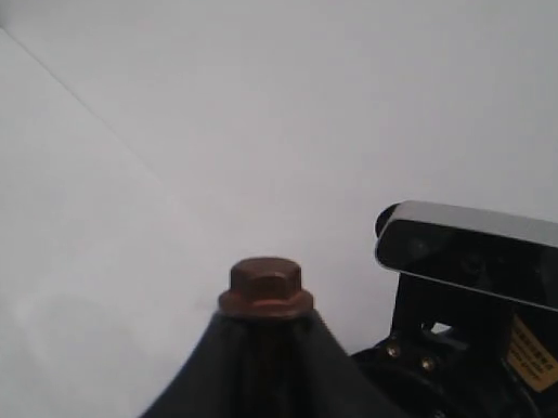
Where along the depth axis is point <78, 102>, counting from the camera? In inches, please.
27.0

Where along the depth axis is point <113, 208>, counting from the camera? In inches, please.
23.4

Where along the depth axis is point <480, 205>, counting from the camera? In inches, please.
24.0

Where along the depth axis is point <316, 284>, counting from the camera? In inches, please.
27.6

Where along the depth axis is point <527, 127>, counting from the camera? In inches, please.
22.5

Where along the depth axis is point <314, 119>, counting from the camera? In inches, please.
24.4

